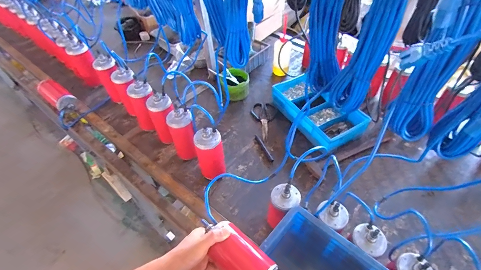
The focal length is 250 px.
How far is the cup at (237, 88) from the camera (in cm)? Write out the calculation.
Opposite edges: (234, 67), (234, 101)
Actual size ≈ 14.1 cm
Size in the image = 101 - 67 = 34 px
Depth = focal length · actual size / size in the image = 250 · 14.1 / 34 = 103.7 cm
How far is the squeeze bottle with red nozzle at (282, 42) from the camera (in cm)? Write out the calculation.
Opposite edges: (284, 14), (280, 76)
Actual size ≈ 27.1 cm
Size in the image = √((284 - 280)² + (76 - 14)²) = 62 px
Depth = focal length · actual size / size in the image = 250 · 27.1 / 62 = 109.3 cm
